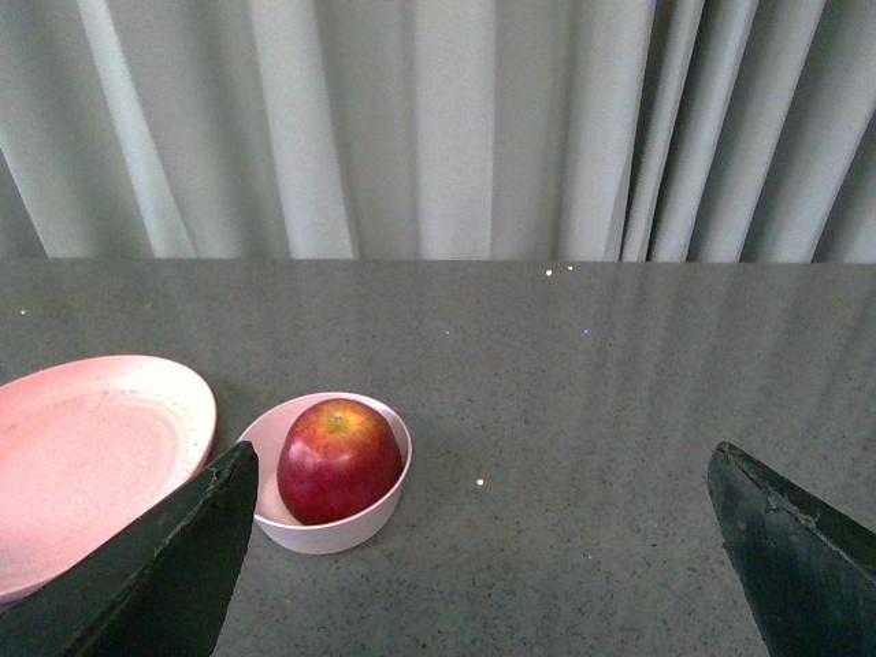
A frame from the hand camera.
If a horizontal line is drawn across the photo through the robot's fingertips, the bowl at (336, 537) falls below it.
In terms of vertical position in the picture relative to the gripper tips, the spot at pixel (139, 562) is further down.
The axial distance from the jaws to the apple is 174 millimeters.
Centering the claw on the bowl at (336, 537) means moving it 72 millimeters left and 207 millimeters down.
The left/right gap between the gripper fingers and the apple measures 70 millimeters left.
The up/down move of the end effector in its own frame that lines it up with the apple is 167 millimeters down.
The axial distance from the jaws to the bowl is 153 millimeters.
